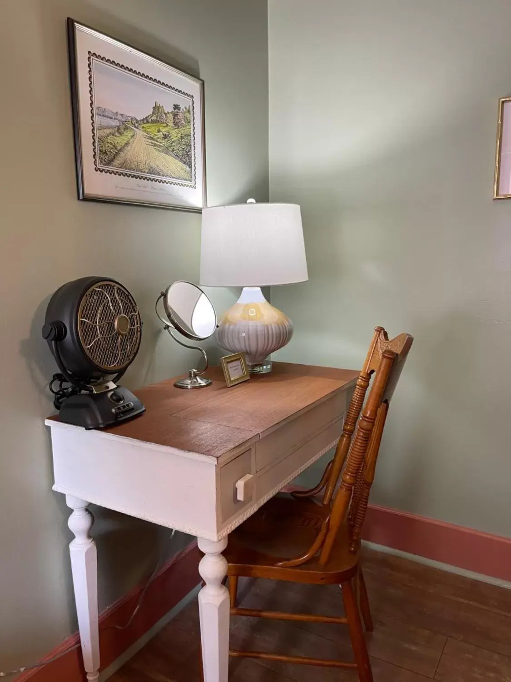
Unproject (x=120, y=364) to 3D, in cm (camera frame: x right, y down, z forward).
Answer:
(-33, 6, 120)

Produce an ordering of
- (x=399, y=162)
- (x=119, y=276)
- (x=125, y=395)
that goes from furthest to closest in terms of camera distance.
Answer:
(x=399, y=162), (x=119, y=276), (x=125, y=395)

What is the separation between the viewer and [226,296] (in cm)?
195

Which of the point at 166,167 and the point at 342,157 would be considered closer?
the point at 166,167

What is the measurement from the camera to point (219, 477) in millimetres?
1006

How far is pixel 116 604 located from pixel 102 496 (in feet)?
1.73

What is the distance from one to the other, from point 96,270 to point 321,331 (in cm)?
105

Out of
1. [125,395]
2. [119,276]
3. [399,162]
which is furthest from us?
[399,162]

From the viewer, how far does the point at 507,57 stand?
64.2 inches

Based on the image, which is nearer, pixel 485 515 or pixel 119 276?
pixel 119 276

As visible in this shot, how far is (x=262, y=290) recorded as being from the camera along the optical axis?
221 centimetres

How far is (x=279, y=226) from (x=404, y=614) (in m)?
1.36

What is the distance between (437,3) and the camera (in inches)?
67.4

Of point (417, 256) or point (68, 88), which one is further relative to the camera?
point (417, 256)

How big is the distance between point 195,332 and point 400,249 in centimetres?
88

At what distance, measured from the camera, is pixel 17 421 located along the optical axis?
3.90ft

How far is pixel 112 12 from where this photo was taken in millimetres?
1346

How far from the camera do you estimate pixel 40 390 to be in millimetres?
1238

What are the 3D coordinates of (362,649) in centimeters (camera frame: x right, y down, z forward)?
(27, 79, 128)

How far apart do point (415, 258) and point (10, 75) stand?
141cm

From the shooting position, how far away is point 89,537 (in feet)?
4.23

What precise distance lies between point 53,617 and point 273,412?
2.60 ft

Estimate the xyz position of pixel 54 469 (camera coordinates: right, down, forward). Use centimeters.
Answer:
(-51, 32, 126)
